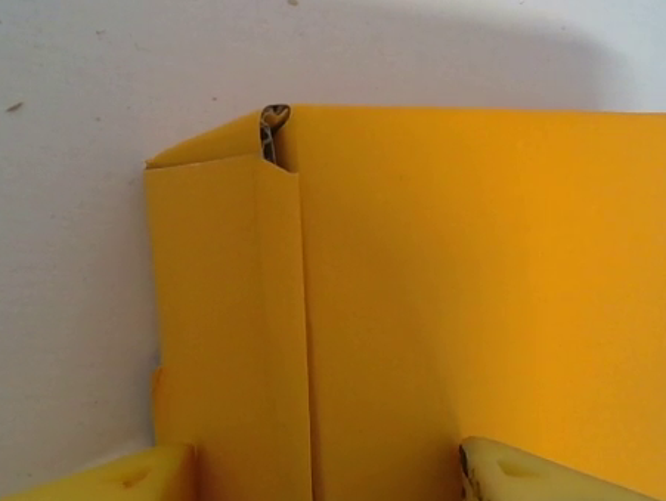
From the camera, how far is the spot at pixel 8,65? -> Close to 3 in.
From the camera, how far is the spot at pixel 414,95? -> Close to 5 in.
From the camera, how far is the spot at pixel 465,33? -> Close to 6 in.
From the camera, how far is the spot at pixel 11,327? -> Close to 4 in.
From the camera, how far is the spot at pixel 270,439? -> Close to 3 in.
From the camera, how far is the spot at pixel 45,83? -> Close to 4 in.
